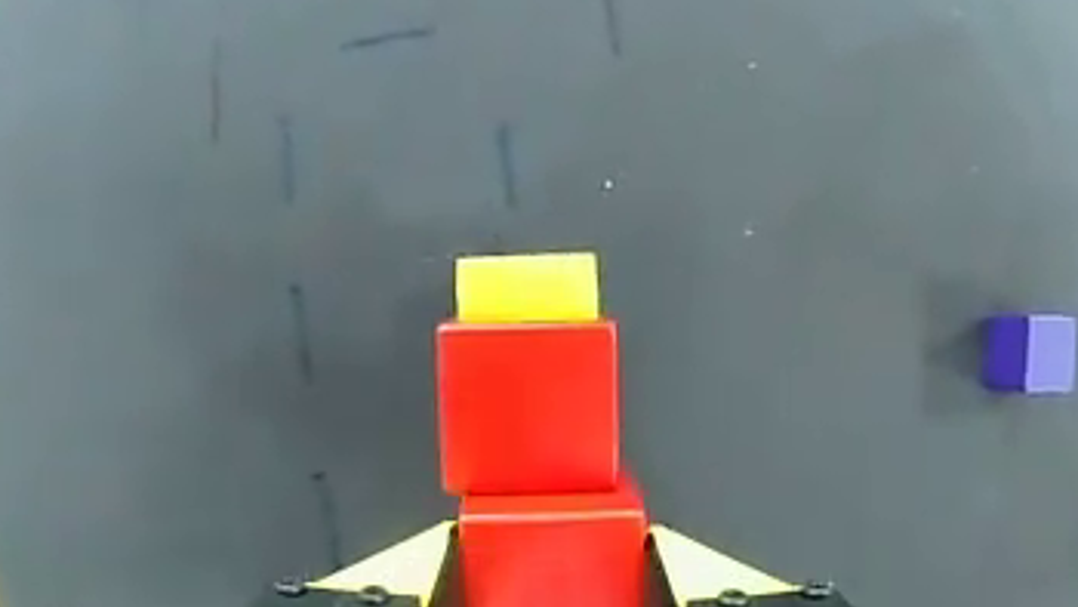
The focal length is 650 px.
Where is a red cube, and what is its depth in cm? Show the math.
Position in the image: (525, 389)
Edges: (438, 408), (617, 408)
Span in pixels = 617 - 438 = 179 px
Physical span ≈ 2.9 cm
Depth = focal length · physical span / span in pixels = 650 · 2.9 / 179 = 10.5 cm
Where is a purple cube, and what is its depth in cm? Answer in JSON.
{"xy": [1030, 349], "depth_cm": 19.7}
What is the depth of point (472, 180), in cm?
23.1
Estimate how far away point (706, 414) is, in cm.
22.6
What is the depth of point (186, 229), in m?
0.230
